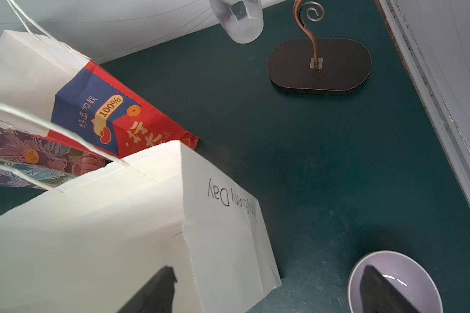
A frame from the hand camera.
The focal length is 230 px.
(1) On which side, left or right, of the fingers is the white bag at (145, 198)? Reply in plain English.
Solution: left
(2) Is the white bag at (145, 198) beyond where the jaws end up after a 70 mm advance along their pointing direction? Yes or no?
Solution: yes
